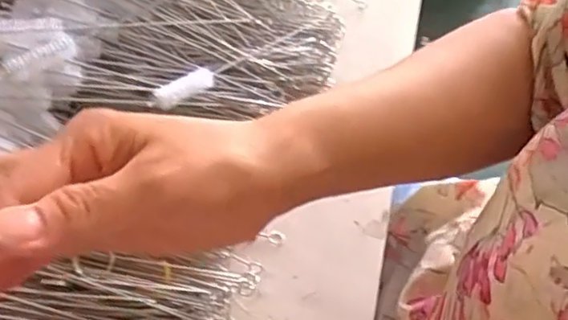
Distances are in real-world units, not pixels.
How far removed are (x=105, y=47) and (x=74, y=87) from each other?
0.041 meters

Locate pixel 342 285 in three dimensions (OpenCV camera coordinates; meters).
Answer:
(0.041, 0.087, 0.408)

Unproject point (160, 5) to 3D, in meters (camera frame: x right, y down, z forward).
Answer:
(-0.092, -0.116, 0.438)

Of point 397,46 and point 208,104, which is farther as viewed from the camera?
point 397,46

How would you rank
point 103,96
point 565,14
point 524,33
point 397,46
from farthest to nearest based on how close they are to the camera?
point 397,46
point 103,96
point 524,33
point 565,14

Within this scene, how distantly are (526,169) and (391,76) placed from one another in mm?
79

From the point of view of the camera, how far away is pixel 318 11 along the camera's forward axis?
513 millimetres

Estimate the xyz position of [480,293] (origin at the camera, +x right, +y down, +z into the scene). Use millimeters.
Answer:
(83, 57, 249)

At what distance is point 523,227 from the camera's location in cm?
24.3

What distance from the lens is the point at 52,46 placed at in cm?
39.1

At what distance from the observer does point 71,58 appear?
0.398 m

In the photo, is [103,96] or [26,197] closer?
[26,197]

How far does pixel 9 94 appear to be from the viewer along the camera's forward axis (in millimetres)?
378

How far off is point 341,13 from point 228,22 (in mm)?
114

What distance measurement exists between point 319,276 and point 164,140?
22.2cm

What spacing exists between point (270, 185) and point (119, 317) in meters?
0.186

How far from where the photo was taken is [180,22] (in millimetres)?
443

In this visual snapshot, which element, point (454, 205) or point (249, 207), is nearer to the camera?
point (249, 207)

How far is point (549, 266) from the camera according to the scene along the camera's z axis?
0.728 ft

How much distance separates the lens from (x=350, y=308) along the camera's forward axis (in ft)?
1.310

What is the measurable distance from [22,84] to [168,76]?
0.102 meters

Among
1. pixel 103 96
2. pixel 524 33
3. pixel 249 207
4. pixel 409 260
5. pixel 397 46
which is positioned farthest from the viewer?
pixel 397 46

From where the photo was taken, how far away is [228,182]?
224 millimetres
